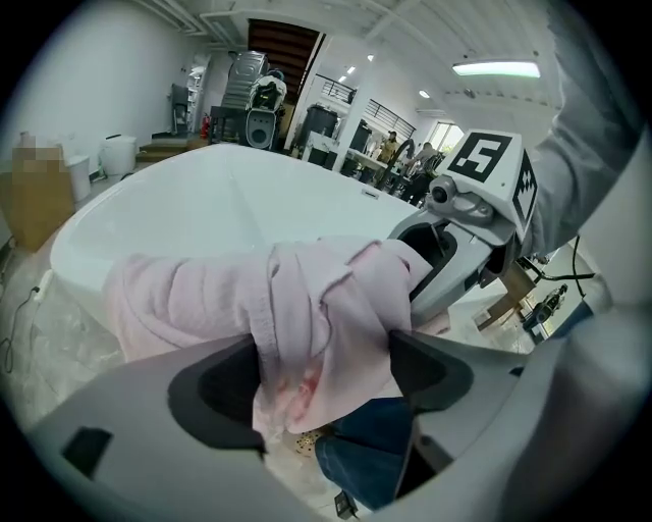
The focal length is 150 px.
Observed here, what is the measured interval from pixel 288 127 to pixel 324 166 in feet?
3.348

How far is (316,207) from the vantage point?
71.4 centimetres

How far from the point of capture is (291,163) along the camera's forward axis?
1.948 ft

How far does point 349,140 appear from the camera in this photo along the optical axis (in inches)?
86.75

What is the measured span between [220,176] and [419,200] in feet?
10.666

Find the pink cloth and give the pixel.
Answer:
(307, 296)

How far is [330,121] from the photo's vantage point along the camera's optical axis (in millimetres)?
2164

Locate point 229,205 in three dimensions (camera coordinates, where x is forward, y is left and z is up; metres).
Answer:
(0.519, 0.373, 0.214)

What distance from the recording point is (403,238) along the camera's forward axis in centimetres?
16.4

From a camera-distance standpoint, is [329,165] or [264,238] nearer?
[264,238]

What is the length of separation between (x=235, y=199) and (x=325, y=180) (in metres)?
0.401

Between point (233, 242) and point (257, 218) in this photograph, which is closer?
point (233, 242)

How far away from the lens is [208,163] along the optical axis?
38.6 cm

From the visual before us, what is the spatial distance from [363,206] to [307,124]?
2569 mm

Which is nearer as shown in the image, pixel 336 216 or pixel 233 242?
pixel 233 242

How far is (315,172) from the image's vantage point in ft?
2.084

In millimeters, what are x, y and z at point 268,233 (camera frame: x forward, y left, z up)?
(708, 277, 128)

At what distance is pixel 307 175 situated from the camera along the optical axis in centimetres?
63.5
